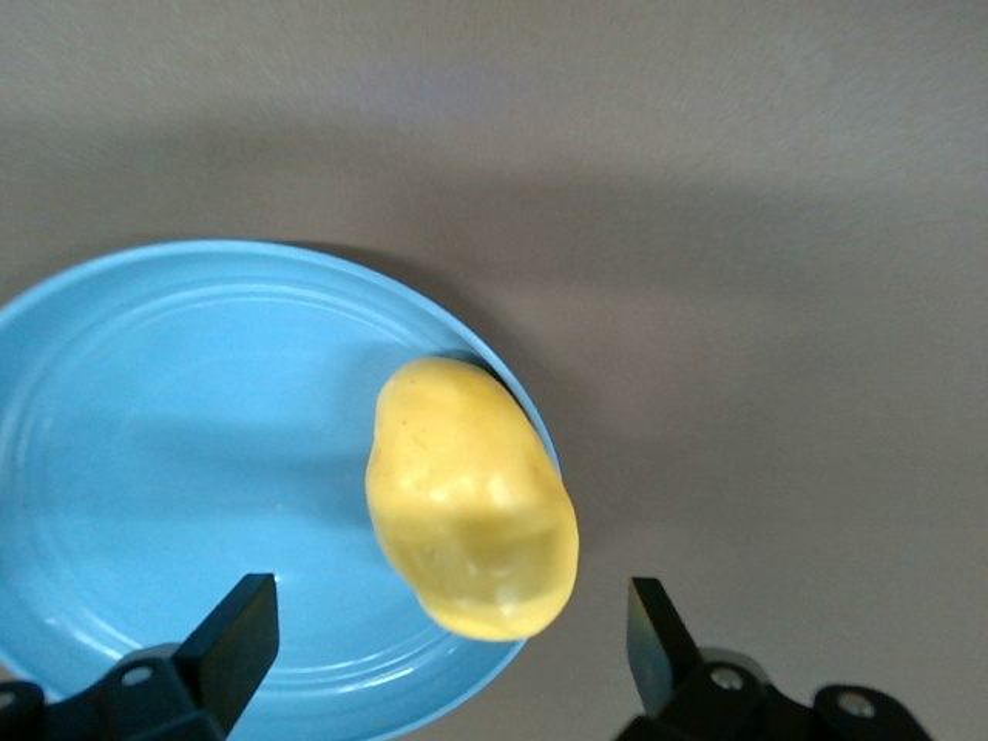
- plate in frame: true
